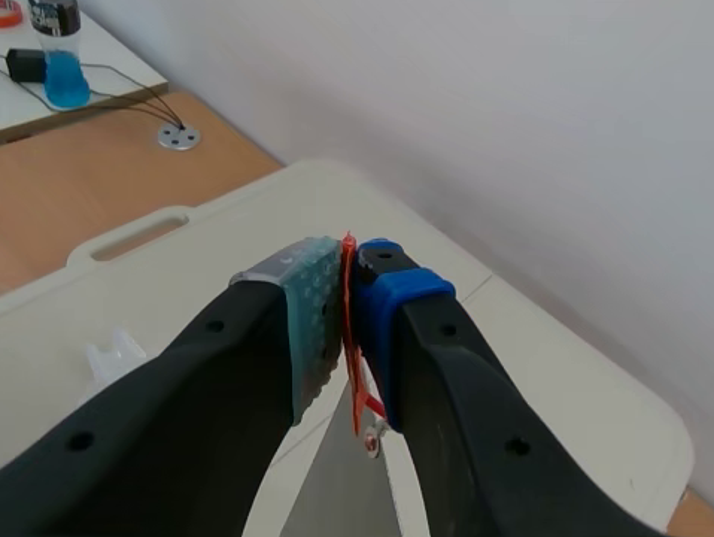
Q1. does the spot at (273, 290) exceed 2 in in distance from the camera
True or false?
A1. True

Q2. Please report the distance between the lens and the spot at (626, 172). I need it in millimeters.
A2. 633 mm

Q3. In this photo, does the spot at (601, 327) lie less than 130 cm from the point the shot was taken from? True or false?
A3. True

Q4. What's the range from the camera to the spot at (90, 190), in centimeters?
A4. 92.5 cm

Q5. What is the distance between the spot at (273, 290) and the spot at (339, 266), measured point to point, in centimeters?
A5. 2.5 cm

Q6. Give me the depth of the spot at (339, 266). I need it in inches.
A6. 4.9 in

